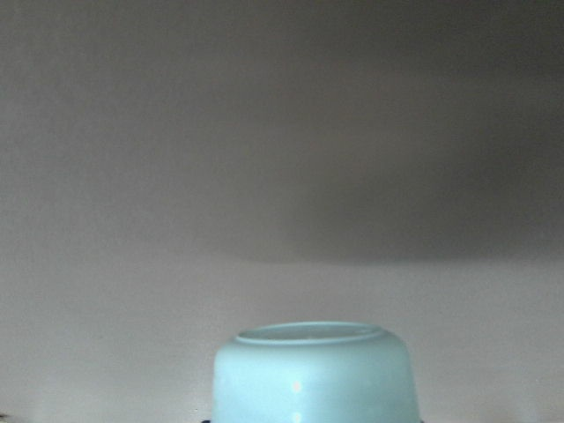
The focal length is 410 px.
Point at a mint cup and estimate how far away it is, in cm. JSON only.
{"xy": [306, 372], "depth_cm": 9.2}
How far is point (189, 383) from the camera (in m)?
0.365
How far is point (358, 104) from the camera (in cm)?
8.3
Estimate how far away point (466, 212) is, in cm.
11.8
